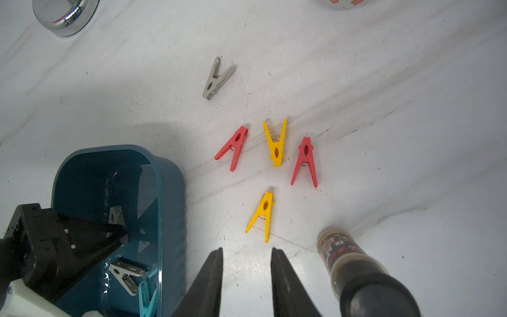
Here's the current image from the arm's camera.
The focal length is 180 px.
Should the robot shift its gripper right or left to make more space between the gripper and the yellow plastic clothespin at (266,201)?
Left.
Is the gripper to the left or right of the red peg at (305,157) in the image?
Left.
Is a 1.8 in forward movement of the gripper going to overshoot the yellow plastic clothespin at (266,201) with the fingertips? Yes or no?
No.
